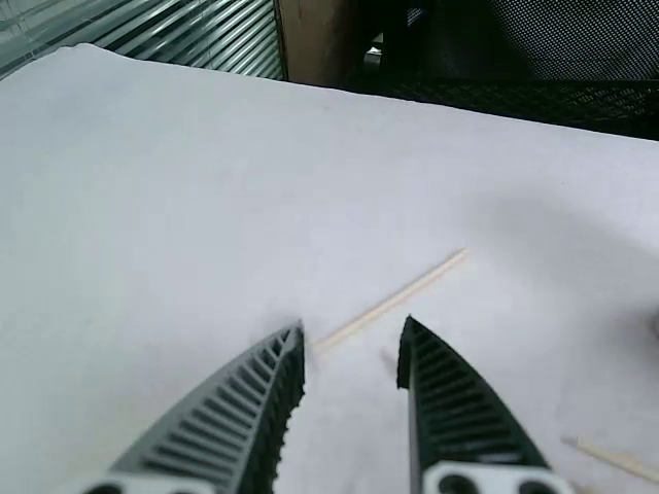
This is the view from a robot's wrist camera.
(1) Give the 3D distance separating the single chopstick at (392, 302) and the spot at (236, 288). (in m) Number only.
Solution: 0.088
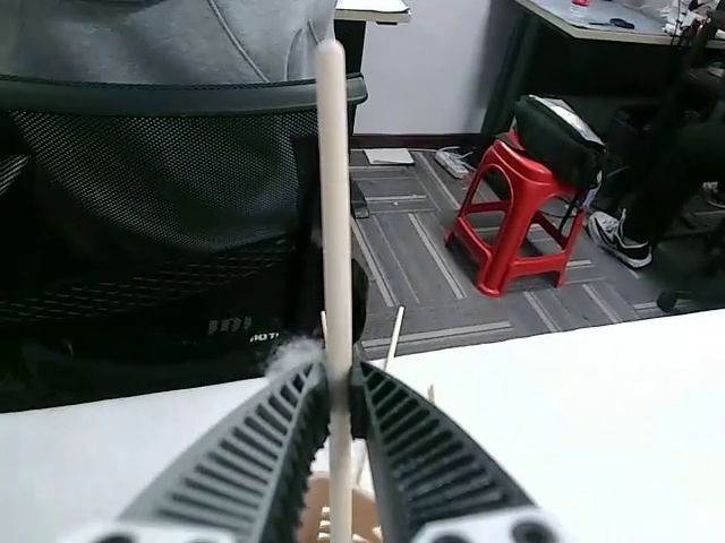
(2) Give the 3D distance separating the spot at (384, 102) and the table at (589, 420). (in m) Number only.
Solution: 1.745
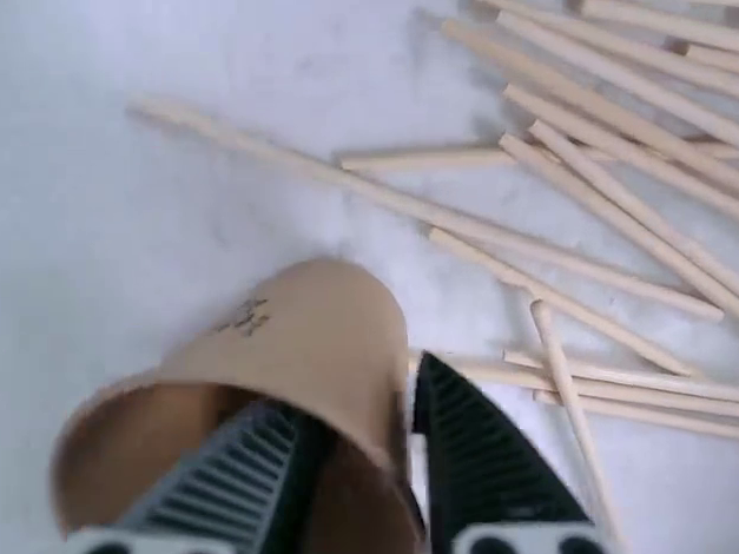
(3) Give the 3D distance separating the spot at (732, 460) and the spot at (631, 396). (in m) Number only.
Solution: 0.062
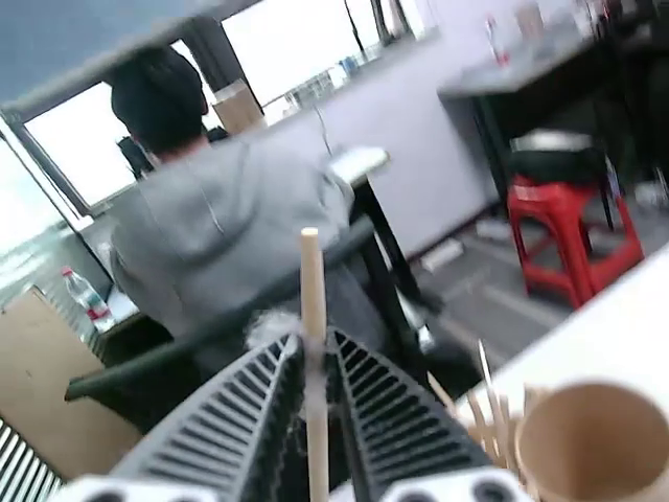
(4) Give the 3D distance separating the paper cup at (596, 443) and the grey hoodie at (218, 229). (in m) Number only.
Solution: 0.553
